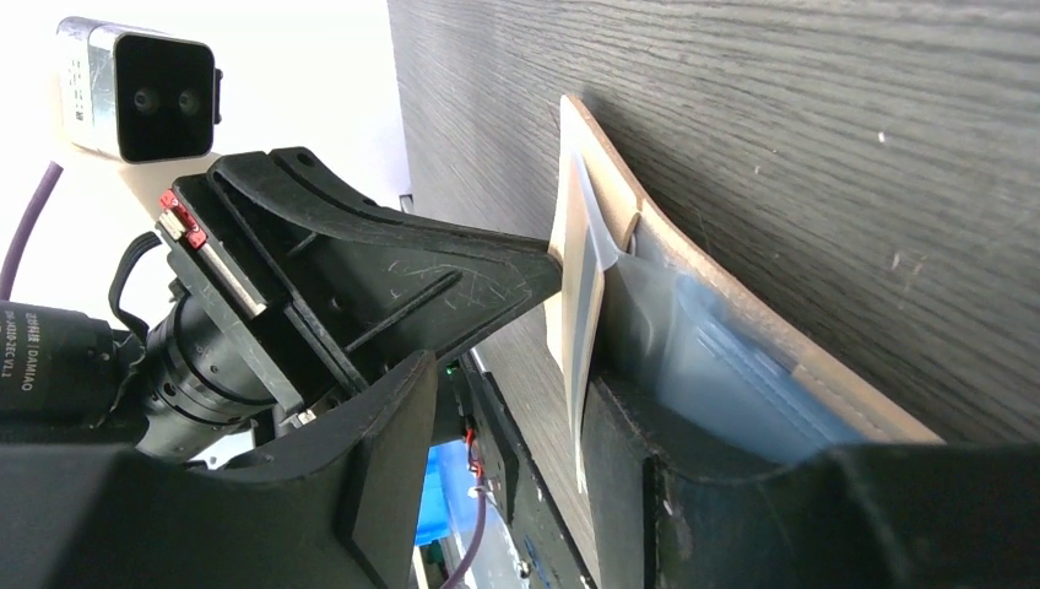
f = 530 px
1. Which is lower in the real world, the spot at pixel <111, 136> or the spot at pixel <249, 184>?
the spot at pixel <249, 184>
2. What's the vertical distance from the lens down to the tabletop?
7.0 cm
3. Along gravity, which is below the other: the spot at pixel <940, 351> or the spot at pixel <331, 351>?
the spot at pixel <940, 351>
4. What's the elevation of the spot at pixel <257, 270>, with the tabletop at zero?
10.0 cm
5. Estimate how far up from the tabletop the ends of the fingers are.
3.6 cm
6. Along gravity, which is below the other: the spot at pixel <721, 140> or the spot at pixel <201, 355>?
the spot at pixel <721, 140>
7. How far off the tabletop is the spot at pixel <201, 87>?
11.2 cm
